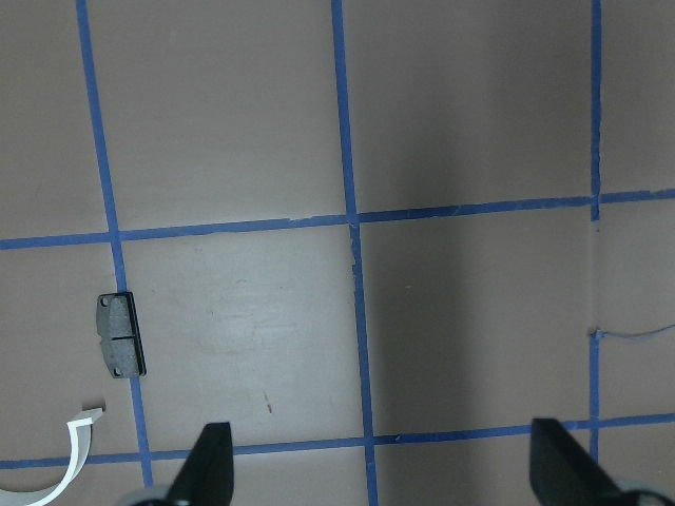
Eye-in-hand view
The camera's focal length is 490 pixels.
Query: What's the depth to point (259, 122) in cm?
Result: 47.3 cm
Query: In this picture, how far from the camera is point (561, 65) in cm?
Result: 46.7 cm
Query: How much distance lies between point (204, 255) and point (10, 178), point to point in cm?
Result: 20.3 cm
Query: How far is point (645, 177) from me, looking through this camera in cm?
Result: 48.3 cm
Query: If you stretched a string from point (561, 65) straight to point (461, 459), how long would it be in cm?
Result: 41.3 cm
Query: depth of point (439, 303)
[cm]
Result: 50.0 cm
